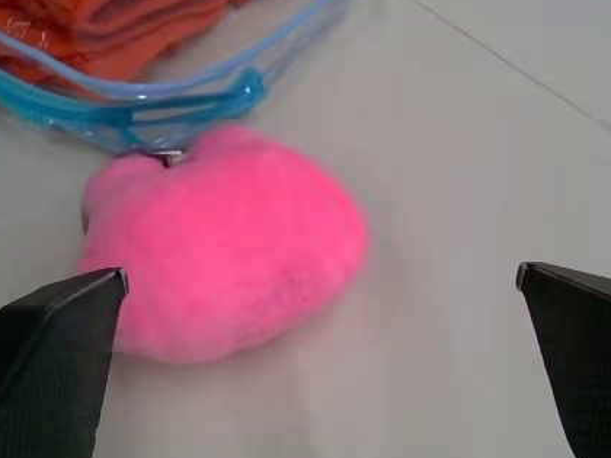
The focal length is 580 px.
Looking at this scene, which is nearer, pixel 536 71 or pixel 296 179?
pixel 296 179

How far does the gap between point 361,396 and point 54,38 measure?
180 millimetres

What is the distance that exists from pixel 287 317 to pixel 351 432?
2.26 inches

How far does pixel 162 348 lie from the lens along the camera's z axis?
16.3cm

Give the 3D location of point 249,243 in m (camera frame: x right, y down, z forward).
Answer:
(-0.017, 0.004, 0.170)

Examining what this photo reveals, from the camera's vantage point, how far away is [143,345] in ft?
0.533

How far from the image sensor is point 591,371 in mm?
79

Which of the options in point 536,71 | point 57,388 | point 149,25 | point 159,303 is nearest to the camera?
point 57,388

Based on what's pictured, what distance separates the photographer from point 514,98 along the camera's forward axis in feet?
1.079

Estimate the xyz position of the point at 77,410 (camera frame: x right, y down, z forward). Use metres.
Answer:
(-0.032, 0.025, 0.079)

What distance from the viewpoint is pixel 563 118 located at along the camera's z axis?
1.070 feet

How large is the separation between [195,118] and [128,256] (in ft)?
0.257

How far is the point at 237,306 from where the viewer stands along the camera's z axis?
166 millimetres

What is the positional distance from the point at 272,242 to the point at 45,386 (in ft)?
0.353

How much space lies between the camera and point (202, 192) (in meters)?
0.174

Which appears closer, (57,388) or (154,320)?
(57,388)

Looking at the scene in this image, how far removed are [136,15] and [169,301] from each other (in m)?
0.135

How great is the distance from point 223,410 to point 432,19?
10.48 inches

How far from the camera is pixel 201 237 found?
0.166 m

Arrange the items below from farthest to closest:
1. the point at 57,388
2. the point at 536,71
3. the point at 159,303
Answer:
1. the point at 536,71
2. the point at 159,303
3. the point at 57,388

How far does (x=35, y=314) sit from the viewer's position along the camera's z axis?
0.072 metres

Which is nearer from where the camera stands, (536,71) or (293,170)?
(293,170)

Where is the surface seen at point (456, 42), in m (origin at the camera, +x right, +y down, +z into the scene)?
(0.090, -0.112, 0.345)
